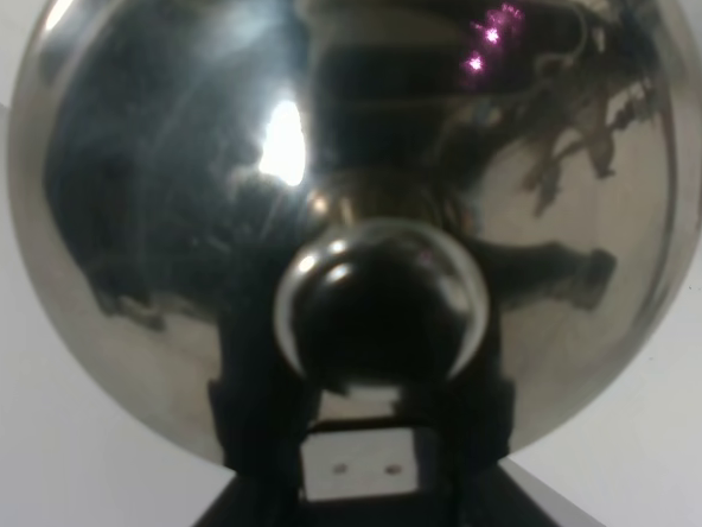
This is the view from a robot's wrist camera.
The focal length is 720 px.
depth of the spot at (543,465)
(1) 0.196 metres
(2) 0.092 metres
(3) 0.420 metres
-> (3) 0.420 metres
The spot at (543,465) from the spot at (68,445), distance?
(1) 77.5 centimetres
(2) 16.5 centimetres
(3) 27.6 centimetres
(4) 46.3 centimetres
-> (3) 27.6 centimetres
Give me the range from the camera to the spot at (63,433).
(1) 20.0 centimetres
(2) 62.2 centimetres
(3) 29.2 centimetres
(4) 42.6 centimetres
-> (4) 42.6 centimetres
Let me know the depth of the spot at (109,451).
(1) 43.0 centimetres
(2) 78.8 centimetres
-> (1) 43.0 centimetres
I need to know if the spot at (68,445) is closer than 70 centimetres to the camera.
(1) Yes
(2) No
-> (1) Yes
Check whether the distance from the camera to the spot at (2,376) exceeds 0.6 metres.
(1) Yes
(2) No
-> (2) No
